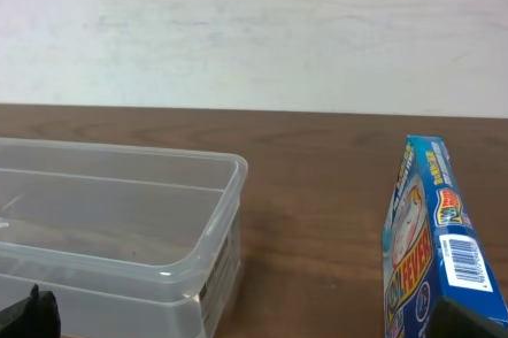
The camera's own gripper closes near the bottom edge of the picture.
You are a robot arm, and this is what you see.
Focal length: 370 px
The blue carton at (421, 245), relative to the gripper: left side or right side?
right
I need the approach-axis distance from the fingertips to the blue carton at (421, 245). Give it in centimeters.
9.1 cm
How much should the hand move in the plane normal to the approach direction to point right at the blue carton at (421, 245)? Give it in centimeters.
right 9.2 cm, then down 3.6 cm
